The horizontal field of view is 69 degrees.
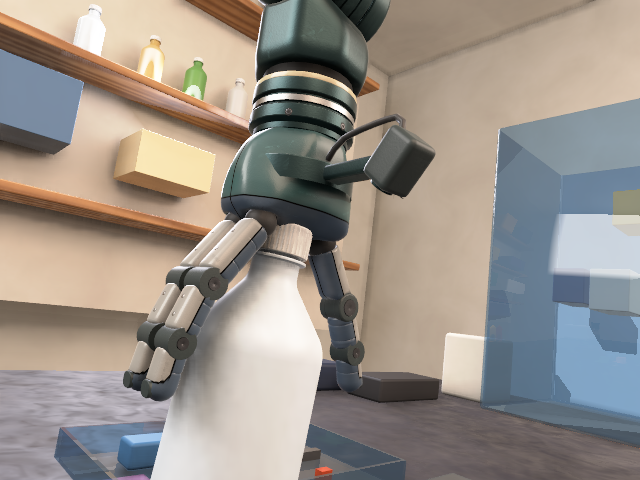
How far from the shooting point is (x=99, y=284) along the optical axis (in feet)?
5.819

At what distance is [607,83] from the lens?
2.315m

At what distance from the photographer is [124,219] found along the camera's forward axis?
1679 mm

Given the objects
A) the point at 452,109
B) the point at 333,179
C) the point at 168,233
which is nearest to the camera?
the point at 333,179

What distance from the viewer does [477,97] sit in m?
2.853

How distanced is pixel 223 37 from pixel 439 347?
201.7cm

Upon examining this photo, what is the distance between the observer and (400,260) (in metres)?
3.040

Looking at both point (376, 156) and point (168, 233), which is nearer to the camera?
point (376, 156)

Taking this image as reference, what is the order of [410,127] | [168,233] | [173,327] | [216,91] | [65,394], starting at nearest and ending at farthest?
1. [173,327]
2. [65,394]
3. [168,233]
4. [216,91]
5. [410,127]

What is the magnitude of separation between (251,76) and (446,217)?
141.1cm

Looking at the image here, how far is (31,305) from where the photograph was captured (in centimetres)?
186.2

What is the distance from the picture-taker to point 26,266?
5.294ft

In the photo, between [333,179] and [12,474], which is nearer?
[333,179]

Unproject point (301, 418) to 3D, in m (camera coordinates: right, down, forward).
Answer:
(-0.009, 0.084, 0.219)

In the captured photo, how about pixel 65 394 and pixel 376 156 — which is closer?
pixel 376 156

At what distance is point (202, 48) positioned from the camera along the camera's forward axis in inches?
82.74

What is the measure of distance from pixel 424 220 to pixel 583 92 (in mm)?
1096

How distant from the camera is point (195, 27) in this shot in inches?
81.94

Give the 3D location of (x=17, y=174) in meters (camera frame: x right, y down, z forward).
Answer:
(-1.042, -0.226, 1.604)

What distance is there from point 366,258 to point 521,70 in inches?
58.57

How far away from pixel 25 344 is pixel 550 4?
9.885 feet

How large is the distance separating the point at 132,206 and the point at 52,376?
1.290m

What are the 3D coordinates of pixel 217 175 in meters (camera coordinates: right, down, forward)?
(-0.470, -0.295, 2.134)
